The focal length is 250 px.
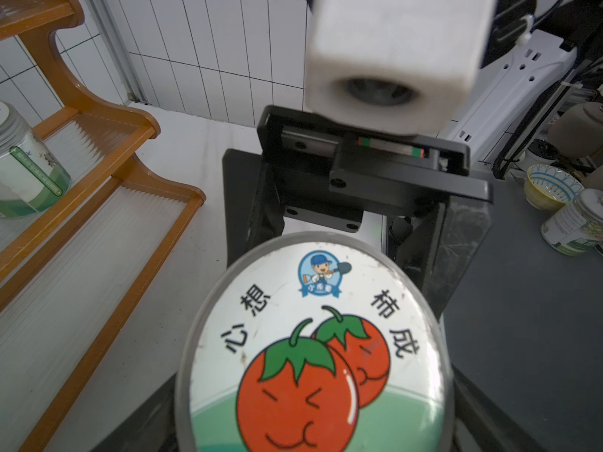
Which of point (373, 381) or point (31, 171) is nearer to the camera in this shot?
point (373, 381)

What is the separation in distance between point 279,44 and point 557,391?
78.4 cm

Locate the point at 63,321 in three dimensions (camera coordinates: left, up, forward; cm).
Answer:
(33.2, -12.5, 36.6)

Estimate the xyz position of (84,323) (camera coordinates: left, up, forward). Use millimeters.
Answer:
(303, -128, 366)

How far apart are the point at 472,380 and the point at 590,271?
0.376m

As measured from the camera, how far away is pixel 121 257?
429 millimetres

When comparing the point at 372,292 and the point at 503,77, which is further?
the point at 503,77

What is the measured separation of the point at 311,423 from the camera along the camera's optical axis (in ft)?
0.203

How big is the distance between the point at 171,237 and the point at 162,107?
466mm

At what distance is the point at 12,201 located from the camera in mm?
258

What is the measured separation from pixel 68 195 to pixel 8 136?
0.077 meters

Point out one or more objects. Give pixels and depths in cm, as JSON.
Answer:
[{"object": "bare lowest tier", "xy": [52, 312], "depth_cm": 37.1}]

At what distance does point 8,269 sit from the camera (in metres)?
0.245

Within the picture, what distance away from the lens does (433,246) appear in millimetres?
101

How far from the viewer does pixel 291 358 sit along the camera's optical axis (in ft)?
0.227

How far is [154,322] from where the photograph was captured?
375 millimetres

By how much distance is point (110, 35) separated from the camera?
61.5cm

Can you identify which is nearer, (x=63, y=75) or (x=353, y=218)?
(x=353, y=218)
